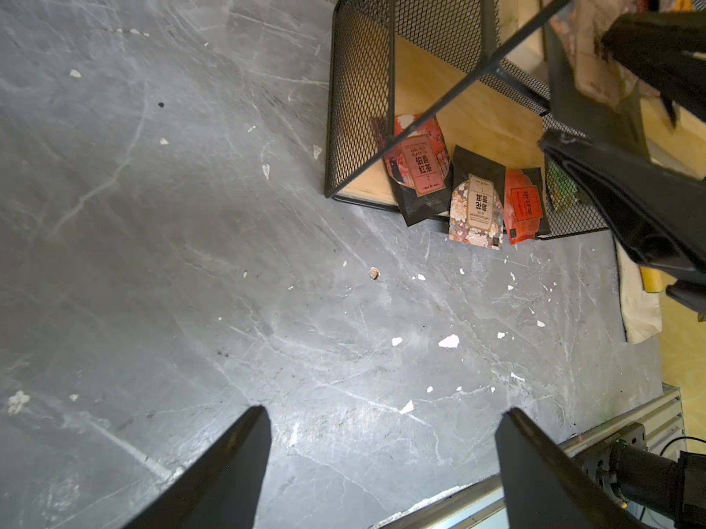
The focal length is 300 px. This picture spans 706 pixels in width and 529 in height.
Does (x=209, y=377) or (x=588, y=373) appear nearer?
(x=209, y=377)

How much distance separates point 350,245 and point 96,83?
6.97 inches

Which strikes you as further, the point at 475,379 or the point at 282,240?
the point at 475,379

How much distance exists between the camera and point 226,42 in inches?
8.41

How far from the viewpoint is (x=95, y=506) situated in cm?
16.8

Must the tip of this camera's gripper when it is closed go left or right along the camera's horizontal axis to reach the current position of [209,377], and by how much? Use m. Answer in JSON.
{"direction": "left", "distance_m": 0.097}

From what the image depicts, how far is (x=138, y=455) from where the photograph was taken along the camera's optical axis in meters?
0.177

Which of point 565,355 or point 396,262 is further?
point 565,355

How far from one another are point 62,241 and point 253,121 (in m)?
0.127

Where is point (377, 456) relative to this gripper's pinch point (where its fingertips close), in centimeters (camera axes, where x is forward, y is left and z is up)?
(14.4, -1.2, -9.6)

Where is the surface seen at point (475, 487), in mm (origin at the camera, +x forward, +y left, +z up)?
(283, -121, -204)

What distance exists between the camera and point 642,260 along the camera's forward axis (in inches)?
4.81

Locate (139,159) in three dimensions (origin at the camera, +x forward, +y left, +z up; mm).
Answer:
(186, 126, 59)

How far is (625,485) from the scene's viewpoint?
1.172 ft

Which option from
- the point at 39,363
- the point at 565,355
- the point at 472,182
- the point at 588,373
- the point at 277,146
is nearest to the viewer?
the point at 39,363

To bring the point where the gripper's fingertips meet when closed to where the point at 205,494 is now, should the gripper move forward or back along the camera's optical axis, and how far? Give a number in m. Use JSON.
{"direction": "back", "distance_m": 0.027}

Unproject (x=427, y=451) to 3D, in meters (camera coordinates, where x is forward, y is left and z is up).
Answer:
(0.262, -0.067, -0.156)

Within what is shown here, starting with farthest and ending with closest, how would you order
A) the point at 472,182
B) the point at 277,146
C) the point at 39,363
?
the point at 472,182 → the point at 277,146 → the point at 39,363

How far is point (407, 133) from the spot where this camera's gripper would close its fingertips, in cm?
11.8

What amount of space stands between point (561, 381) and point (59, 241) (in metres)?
0.490

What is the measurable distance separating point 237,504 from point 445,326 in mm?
232

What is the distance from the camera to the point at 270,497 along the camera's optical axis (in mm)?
204

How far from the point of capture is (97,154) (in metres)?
0.178

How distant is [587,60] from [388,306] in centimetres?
19.4

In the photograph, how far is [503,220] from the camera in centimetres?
31.0

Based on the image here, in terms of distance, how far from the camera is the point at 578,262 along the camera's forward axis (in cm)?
40.8

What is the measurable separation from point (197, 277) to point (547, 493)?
0.196 meters
